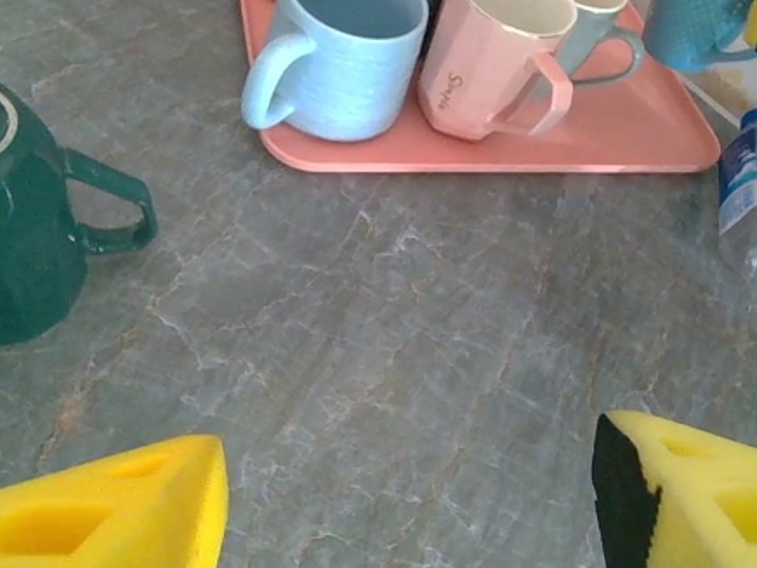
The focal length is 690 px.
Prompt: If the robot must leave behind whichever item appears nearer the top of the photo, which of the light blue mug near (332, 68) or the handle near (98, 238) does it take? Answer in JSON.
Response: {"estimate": "the handle"}

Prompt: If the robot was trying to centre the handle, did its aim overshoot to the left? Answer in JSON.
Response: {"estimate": "no"}

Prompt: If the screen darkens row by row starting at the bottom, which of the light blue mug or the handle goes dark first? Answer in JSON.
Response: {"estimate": "the handle"}

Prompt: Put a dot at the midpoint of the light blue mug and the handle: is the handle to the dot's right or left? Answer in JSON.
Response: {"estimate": "left"}

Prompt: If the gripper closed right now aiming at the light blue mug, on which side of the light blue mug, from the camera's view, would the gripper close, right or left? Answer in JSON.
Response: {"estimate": "right"}

